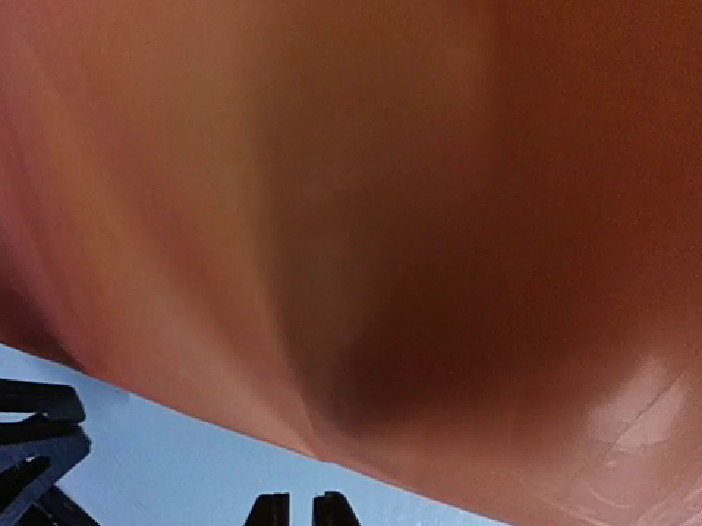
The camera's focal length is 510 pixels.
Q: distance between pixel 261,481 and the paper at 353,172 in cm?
10.8 centimeters
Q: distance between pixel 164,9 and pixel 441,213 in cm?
8.4 centimeters
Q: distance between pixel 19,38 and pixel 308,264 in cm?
14.2 centimeters
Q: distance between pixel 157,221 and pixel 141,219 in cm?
0.7 centimeters
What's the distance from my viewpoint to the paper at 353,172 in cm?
10.0 centimeters
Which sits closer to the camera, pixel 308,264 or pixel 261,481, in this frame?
Pixel 308,264
